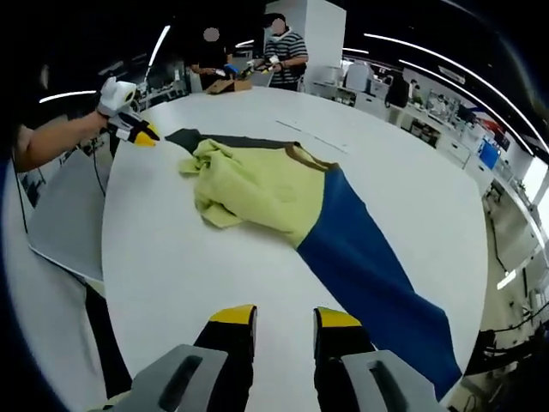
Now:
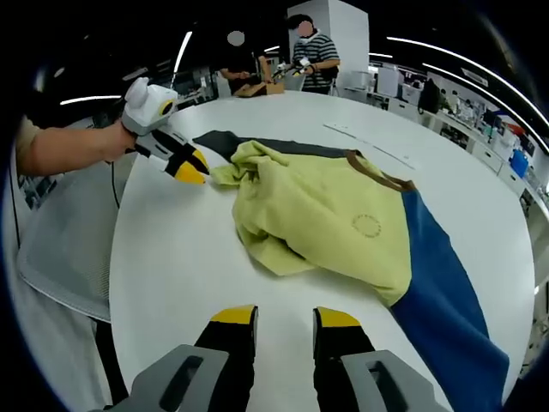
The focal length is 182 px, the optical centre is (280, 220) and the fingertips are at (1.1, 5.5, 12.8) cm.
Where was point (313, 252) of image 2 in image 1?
[243, 212]
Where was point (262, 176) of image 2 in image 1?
[211, 164]
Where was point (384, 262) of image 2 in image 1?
[293, 217]
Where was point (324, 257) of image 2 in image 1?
[250, 214]
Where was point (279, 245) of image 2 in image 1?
[220, 208]
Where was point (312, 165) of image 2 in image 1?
[255, 155]
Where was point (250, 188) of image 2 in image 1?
[205, 174]
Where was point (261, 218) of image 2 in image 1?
[209, 192]
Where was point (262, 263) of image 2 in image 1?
[209, 219]
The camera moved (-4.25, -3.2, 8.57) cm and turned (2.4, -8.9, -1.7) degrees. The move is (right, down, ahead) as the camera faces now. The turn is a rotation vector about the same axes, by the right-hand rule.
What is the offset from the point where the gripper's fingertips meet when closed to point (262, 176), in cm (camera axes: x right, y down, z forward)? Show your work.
In image 1: (211, 164)
Lens distortion: too large to triangulate
Depth ≈ 17.9 cm
Right of the camera ≈ -1.8 cm
Down from the camera ≈ -4.5 cm
From the fingertips = (right, down, depth) - fingertips = (-1.8, -4.5, 17.9) - (1.1, 5.5, 12.8) = (-2.9, -10.0, 5.1) cm
Between the fingers? no
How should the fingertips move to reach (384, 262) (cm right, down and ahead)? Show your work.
In image 1: (293, 217)
Lens distortion: too large to triangulate
Depth ≈ 14.1 cm
Right of the camera ≈ 9.3 cm
Down from the camera ≈ 3.7 cm
From the fingertips = (right, down, depth) - fingertips = (9.3, 3.7, 14.1) - (1.1, 5.5, 12.8) = (8.2, -1.8, 1.3) cm
Between the fingers? no
